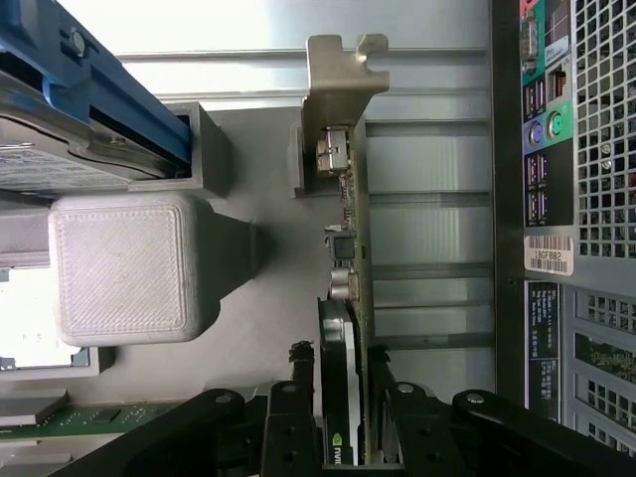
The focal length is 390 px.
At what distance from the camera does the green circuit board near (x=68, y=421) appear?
19.3 cm
